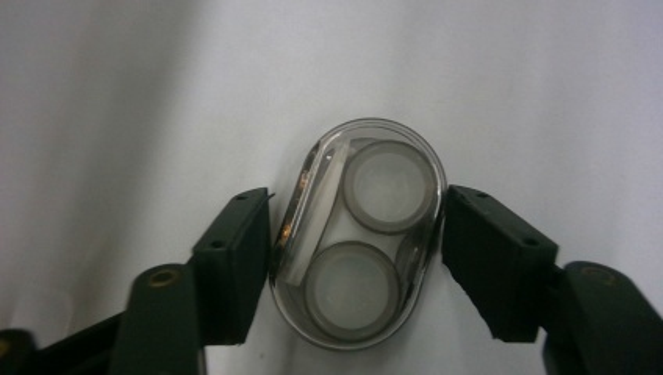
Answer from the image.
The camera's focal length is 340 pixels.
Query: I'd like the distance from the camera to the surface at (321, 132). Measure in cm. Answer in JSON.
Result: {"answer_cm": 11.2}
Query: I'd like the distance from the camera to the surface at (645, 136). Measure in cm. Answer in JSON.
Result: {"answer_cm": 11.2}
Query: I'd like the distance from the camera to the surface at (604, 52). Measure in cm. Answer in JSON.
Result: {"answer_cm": 11.6}
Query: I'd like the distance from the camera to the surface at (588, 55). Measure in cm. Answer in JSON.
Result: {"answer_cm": 11.6}
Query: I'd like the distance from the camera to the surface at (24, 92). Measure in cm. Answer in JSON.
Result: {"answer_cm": 11.5}
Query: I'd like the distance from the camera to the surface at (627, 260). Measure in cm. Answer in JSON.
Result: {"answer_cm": 10.7}
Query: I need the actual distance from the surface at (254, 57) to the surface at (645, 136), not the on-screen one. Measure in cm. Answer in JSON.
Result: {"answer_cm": 13.4}
